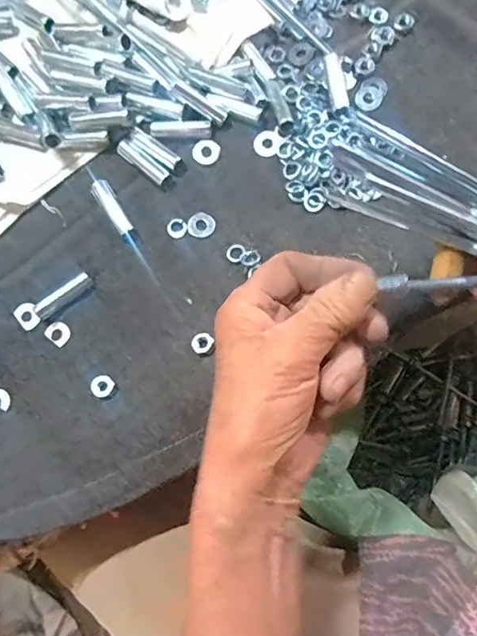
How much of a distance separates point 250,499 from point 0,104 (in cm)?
34.3

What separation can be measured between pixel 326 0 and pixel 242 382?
324mm

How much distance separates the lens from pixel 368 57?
1.235 ft

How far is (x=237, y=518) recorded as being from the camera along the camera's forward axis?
0.22 m

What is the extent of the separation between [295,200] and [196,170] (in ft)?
0.25

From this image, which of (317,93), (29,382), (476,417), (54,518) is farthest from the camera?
(476,417)

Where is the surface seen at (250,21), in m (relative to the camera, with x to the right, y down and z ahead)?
(0.009, -0.219, 0.384)

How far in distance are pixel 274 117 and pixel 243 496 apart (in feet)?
0.87

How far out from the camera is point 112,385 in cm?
32.8

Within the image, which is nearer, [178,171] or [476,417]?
[178,171]

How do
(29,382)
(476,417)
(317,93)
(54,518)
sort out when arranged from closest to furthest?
(54,518) → (29,382) → (317,93) → (476,417)

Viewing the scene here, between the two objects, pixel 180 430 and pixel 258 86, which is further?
pixel 258 86

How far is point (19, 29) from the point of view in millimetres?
406

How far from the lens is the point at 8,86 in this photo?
388mm

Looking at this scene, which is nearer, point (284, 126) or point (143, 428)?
point (143, 428)

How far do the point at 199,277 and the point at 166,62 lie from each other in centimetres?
16.7

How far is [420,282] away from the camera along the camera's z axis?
0.25 metres

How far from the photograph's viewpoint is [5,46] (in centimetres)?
40.1

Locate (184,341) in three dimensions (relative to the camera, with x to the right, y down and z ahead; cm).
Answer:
(-3.5, 1.5, 33.2)

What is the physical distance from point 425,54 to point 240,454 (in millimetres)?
328

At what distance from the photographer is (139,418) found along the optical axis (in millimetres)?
318

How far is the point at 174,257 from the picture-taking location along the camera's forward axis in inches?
13.81

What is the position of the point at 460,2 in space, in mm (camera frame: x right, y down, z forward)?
(165, -233, 383)
